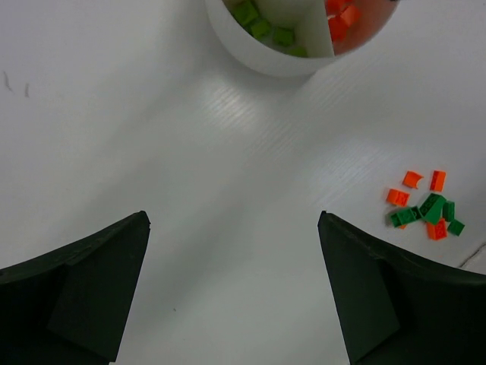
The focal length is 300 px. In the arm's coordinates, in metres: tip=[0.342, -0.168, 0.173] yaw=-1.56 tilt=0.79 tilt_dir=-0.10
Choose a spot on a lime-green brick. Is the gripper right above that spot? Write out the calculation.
Lime-green brick: at (284, 37)
Spot straight below the gripper: (220, 188)
Gap right in the image ≈ 0.058 m
Gap up in the image ≈ 0.139 m
Image right, in the arm's axes = (cos(yaw), sin(yaw)) = (cos(-1.56), sin(-1.56)) = (0.011, -1.000)
Image up, in the arm's axes = (-sin(yaw), cos(yaw)) = (1.000, 0.011)
Move = gap right × image right + gap up × image up = 0.058 × (0.011, -1.000) + 0.139 × (1.000, 0.011) = (0.140, -0.056) m
Goal = tip + move = (0.342, -0.168) + (0.140, -0.056) = (0.482, -0.224) m
Length of the move = √(0.140² + (-0.056)²) = 0.151 m
Lined up (within 0.02 m)? 0.151 ≥ 0.02, so no
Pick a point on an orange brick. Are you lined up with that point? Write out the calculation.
Orange brick: at (439, 175)
Spot straight below the gripper: (220, 188)
Gap right in the image ≈ 0.251 m
Gap up in the image ≈ 0.010 m
Image right, in the arm's axes = (cos(yaw), sin(yaw)) = (cos(-1.56), sin(-1.56)) = (0.011, -1.000)
Image up, in the arm's axes = (-sin(yaw), cos(yaw)) = (1.000, 0.011)
Move = gap right × image right + gap up × image up = 0.251 × (0.011, -1.000) + 0.010 × (1.000, 0.011) = (0.013, -0.251) m
Goal = tip + move = (0.342, -0.168) + (0.013, -0.251) = (0.355, -0.419) m
Length of the move = √(0.013² + (-0.251)²) = 0.251 m
Lined up (within 0.02 m)? 0.251 ≥ 0.02, so no
